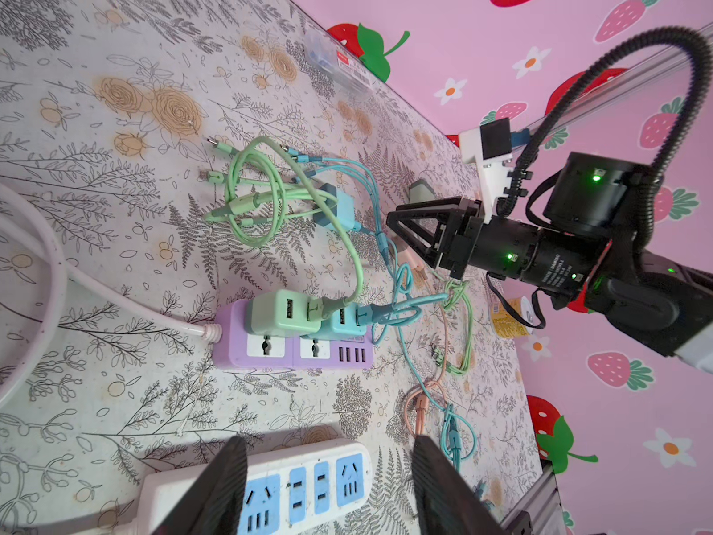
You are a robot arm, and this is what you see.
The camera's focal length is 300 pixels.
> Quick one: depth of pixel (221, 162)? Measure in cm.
27.8cm
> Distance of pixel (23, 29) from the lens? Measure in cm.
19.2cm
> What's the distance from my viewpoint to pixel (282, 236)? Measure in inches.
12.2in
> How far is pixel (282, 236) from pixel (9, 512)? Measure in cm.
25.0cm
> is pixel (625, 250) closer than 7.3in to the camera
no
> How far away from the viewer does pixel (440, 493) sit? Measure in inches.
2.7in
